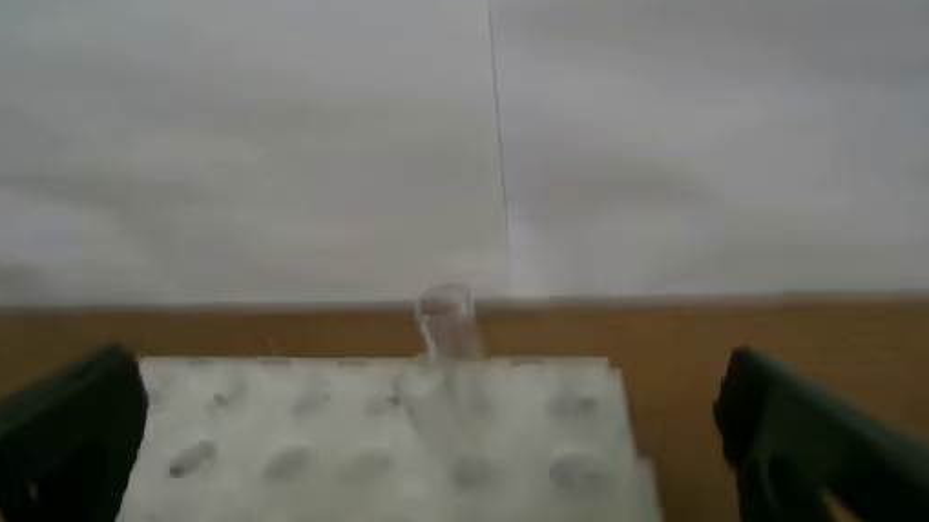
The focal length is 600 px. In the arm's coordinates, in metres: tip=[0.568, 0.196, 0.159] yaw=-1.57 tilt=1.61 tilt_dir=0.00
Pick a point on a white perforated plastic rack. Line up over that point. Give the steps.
White perforated plastic rack: at (292, 440)
Spot straight below the gripper: below the image
Offset right in the image ≈ -0.058 m
Offset up in the image ≈ 0.063 m
Image right, in the arm's axes = (cos(yaw), sin(yaw)) = (cos(-1.57), sin(-1.57)) = (0.001, -1.000)
Image up, in the arm's axes = (-sin(yaw), cos(yaw)) = (1.000, 0.001)
Move = offset right · image right + offset up · image up = -0.058 · (0.001, -1.000) + 0.063 · (1.000, 0.001) = (0.063, 0.058) m
New position = tip + move = (0.568, 0.196) + (0.063, 0.058) = (0.631, 0.254) m
Length of the move = √(0.063² + 0.058²) = 0.086 m
Lined up before the move (within 0.02 m)? 0.086 ≥ 0.02, so no
